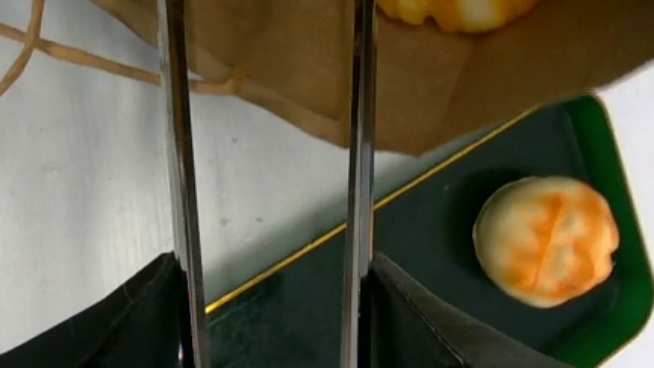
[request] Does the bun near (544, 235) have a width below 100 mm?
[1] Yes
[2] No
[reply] [1]
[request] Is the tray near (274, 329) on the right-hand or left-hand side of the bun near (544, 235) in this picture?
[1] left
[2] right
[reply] [1]
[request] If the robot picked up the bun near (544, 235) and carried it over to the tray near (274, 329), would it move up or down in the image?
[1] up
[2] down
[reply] [2]
